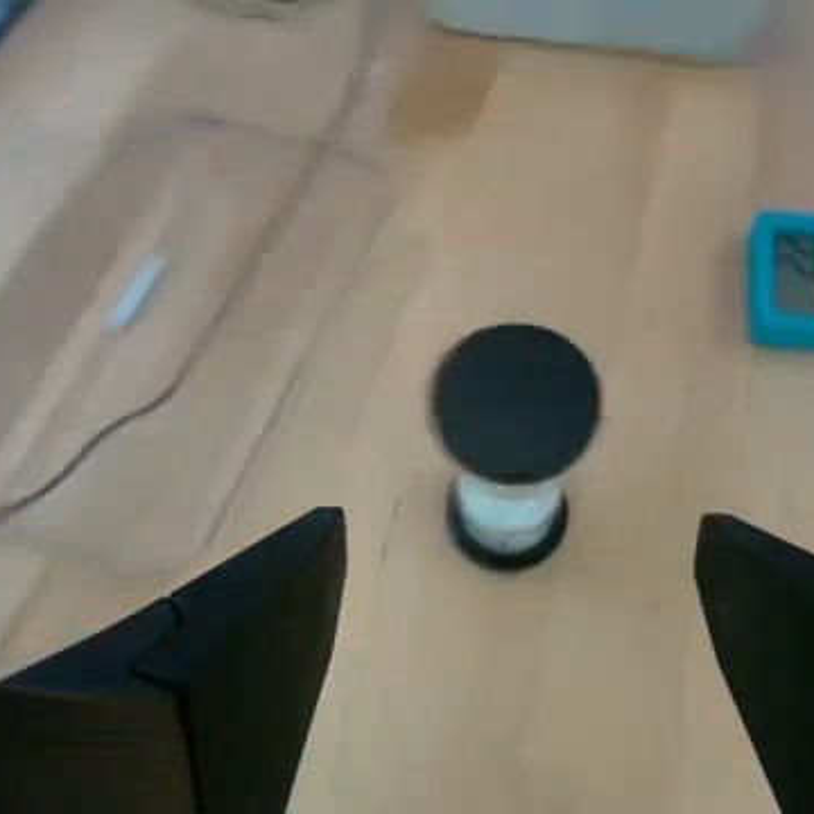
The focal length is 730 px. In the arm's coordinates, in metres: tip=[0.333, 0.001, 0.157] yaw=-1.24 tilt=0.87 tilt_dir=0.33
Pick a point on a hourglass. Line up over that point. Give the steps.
Hourglass: at (512, 442)
Where the gripper would land: (482, 707)
Error right in the picture ≈ 0.006 m
Error up in the picture ≈ 0.052 m
Picture right, in the arm's axes = (cos(yaw), sin(yaw)) = (cos(-1.24), sin(-1.24)) = (0.325, -0.946)
Picture up, in the arm's axes = (-sin(yaw), cos(yaw)) = (0.946, 0.325)
Move = error right · picture right + error up · picture up = 0.006 · (0.325, -0.946) + 0.052 · (0.946, 0.325) = (0.051, 0.011) m
Goal = tip + move = (0.333, 0.001) + (0.051, 0.011) = (0.384, 0.012) m
Length of the move = √(0.051² + 0.011²) = 0.052 m
Lined up already (within 0.02 m)? 0.052 ≥ 0.02, so no
